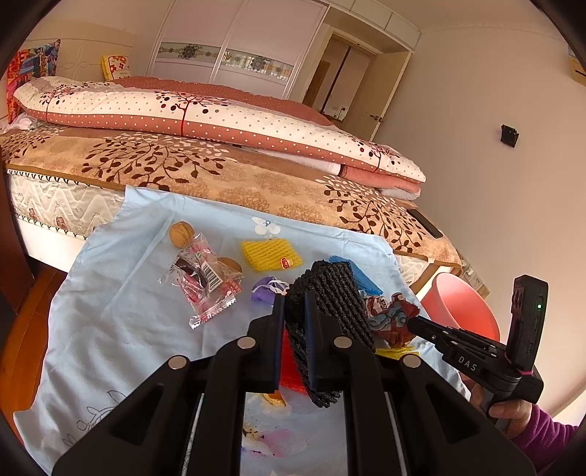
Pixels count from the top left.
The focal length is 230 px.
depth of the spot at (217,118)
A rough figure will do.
Roughly 21 inches.

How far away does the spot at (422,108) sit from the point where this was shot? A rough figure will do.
Roughly 67 inches.

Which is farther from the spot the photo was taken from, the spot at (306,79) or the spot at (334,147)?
The spot at (306,79).

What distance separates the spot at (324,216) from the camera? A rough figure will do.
Roughly 19 inches.

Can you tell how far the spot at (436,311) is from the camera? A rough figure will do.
Roughly 13 inches.

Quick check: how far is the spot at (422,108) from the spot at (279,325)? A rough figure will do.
Roughly 98 inches.

